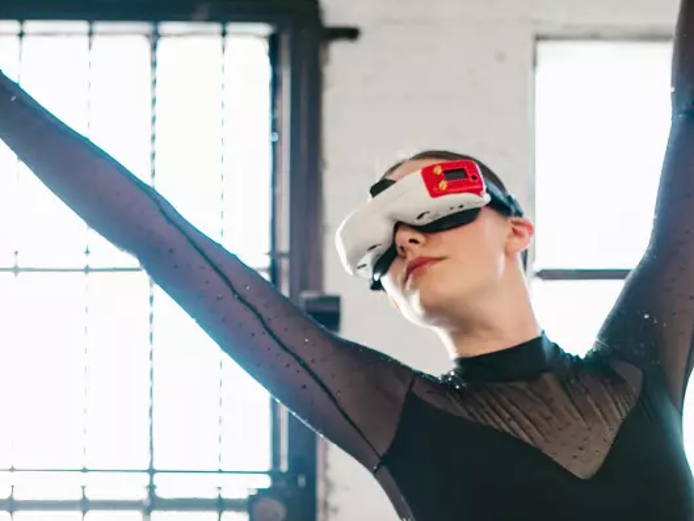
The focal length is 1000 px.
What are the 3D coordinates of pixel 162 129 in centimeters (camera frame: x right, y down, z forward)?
(-32, -22, 175)

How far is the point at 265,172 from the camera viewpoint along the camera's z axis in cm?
174

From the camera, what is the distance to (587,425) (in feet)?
3.19

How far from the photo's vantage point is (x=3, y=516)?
5.32 feet

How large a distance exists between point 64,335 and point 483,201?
918mm

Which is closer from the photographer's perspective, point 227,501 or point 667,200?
point 667,200

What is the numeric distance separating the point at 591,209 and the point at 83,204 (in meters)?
1.07

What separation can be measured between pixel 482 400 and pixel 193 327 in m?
0.81

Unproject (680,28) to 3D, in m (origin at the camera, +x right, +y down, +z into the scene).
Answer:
(0.35, -0.24, 1.13)

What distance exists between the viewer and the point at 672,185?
1.10 m

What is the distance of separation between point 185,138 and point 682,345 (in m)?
0.97

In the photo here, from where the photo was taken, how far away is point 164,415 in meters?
1.67

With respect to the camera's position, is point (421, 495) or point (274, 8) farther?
point (274, 8)

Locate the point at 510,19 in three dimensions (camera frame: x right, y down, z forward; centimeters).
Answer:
(26, -38, 170)

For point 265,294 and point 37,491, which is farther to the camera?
point 37,491

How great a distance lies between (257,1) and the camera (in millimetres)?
1643

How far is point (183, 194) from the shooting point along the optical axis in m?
1.73

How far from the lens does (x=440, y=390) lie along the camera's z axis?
3.28 ft

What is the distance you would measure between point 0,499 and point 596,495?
1.07 meters

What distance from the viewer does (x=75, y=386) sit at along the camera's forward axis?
65.8 inches

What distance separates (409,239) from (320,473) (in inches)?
25.9
